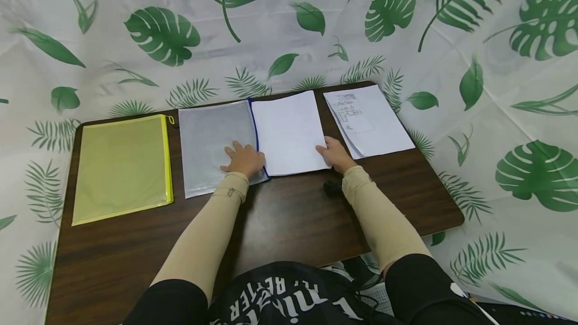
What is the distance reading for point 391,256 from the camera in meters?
0.381

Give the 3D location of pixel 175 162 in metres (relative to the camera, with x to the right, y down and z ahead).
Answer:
(-0.316, -0.001, 0.613)

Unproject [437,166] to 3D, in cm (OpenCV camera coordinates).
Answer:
(45.7, 1.2, 65.0)

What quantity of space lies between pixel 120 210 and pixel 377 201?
617mm

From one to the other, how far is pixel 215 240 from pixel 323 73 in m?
0.659

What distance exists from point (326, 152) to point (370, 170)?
0.164 metres

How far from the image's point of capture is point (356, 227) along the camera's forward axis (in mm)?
568

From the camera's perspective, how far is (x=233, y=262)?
1.684 ft

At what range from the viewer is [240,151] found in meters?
0.593

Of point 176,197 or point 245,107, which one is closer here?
point 176,197

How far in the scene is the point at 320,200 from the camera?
1.972 feet

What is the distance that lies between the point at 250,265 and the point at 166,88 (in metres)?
0.585

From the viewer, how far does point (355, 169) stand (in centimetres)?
51.7

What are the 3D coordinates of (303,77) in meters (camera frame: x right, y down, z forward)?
(0.059, -0.322, 0.730)

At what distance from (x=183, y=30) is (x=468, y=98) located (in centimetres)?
68.5

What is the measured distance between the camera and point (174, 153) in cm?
62.7

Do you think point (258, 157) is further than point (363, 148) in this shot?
No

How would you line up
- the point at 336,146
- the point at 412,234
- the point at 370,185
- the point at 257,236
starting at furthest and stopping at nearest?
the point at 336,146
the point at 257,236
the point at 370,185
the point at 412,234

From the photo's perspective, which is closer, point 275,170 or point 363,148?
point 275,170

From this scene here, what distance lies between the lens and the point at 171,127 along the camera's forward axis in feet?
2.196

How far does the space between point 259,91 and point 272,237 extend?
518mm

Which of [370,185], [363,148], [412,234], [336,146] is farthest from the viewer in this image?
[363,148]

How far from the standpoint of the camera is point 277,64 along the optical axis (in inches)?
25.76
